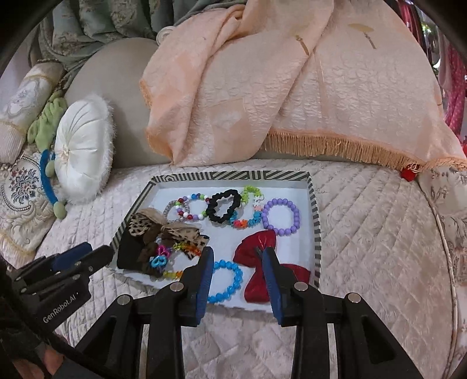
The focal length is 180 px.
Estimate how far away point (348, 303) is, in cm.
6.1
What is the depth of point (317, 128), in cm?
30.2
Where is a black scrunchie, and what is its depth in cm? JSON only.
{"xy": [213, 207], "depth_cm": 30.2}
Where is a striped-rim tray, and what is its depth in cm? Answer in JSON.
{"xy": [233, 175], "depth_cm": 32.9}
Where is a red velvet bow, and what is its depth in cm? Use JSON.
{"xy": [251, 248], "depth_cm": 23.4}
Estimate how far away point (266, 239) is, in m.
0.239
